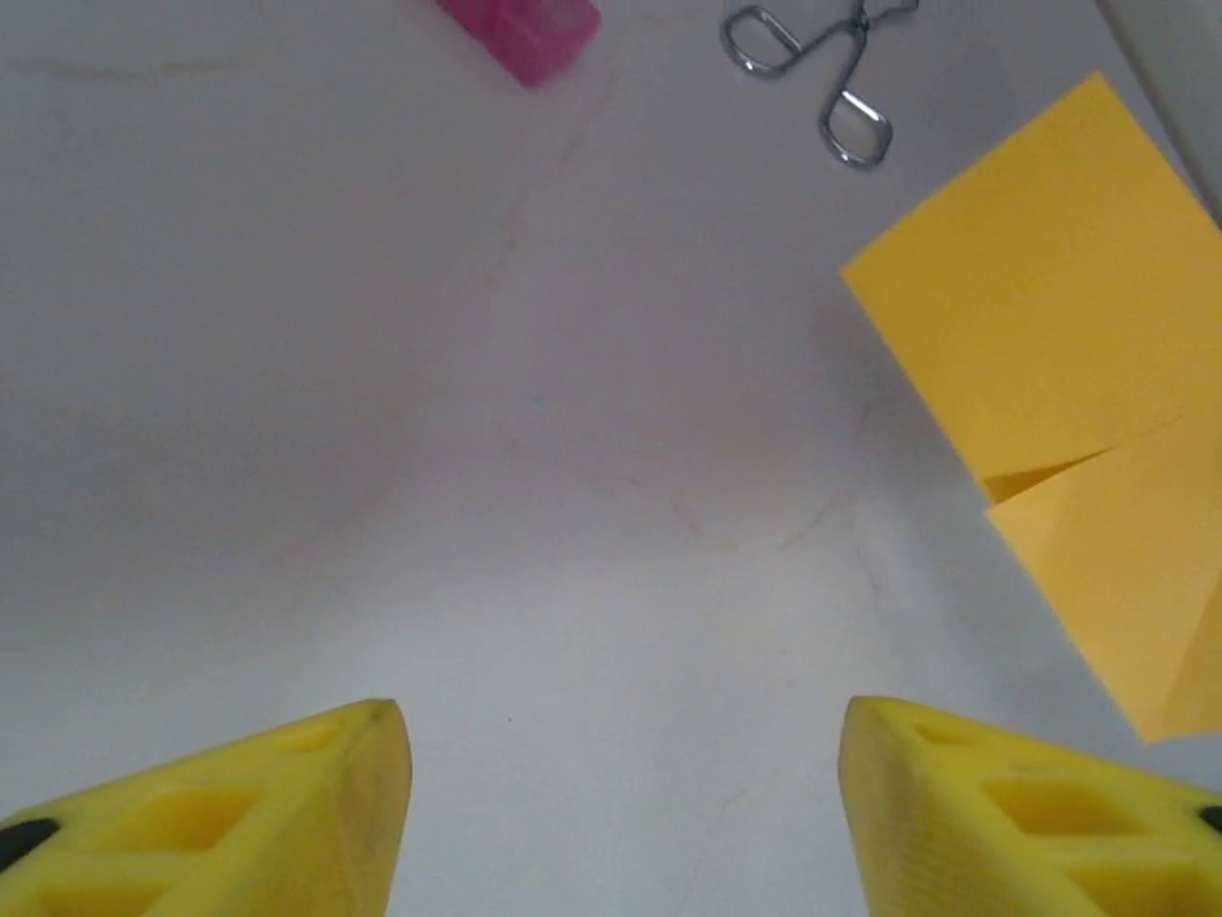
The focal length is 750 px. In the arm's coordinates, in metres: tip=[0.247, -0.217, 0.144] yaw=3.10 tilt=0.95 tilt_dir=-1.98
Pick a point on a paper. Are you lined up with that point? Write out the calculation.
Paper: pixel (1045, 297)
Spot straight below the gripper: (410, 764)
Error right in the image ≈ 0.161 m
Error up in the image ≈ 0.132 m
Image right, in the arm's axes = (cos(yaw), sin(yaw)) = (cos(3.10), sin(3.10)) = (-0.999, 0.042)
Image up, in the arm's axes = (-sin(yaw), cos(yaw)) = (-0.042, -0.999)
Move = error right × image right + error up × image up = 0.161 × (-0.999, 0.042) + 0.132 × (-0.042, -0.999) = (-0.166, -0.125) m
New position = tip + move = (0.247, -0.217) + (-0.166, -0.125) = (0.081, -0.342) m
Length of the move = √((-0.166)² + (-0.125)²) = 0.208 m
Lined up (within 0.02 m)? 0.208 ≥ 0.02, so no
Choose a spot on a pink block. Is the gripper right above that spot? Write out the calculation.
Pink block: pixel (537, 37)
Spot straight below the gripper: (410, 764)
Error right in the image ≈ 0.019 m
Error up in the image ≈ 0.267 m
Image right, in the arm's axes = (cos(yaw), sin(yaw)) = (cos(3.10), sin(3.10)) = (-0.999, 0.042)
Image up, in the arm's axes = (-sin(yaw), cos(yaw)) = (-0.042, -0.999)
Move = error right × image right + error up × image up = 0.019 × (-0.999, 0.042) + 0.267 × (-0.042, -0.999) = (-0.030, -0.266) m
New position = tip + move = (0.247, -0.217) + (-0.030, -0.266) = (0.217, -0.483) m
Length of the move = √((-0.030)² + (-0.266)²) = 0.268 m
Lined up (within 0.02 m)? 0.268 ≥ 0.02, so no
